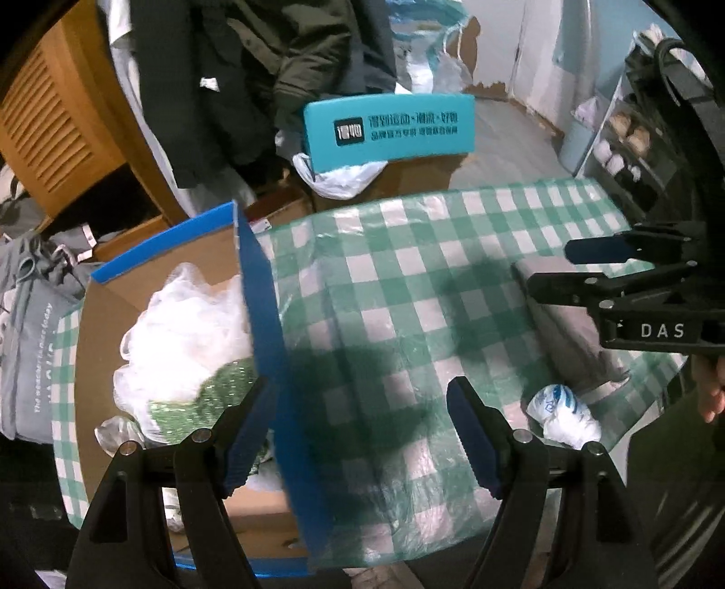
point x=340, y=274 z distance from camera:
0.30m.
point x=525, y=112 distance to camera:
1.20m.
point x=316, y=447 camera depth:
0.23m.
point x=318, y=199 camera depth:
0.61m.
point x=391, y=325 distance from viewpoint:
0.28m.
